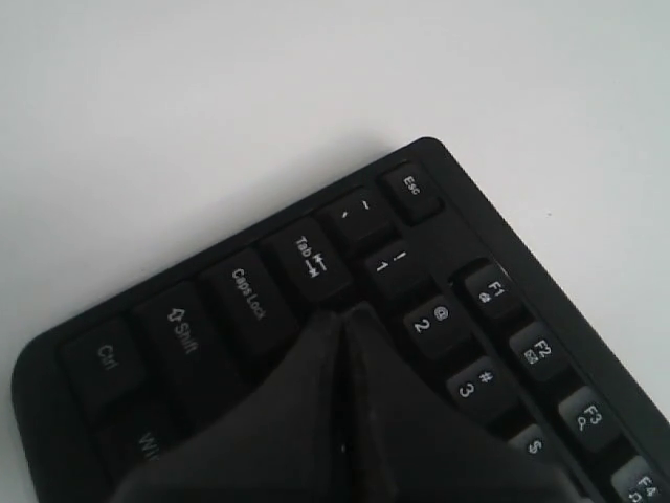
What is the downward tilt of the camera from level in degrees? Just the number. 67
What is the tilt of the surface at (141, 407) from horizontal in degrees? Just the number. 3
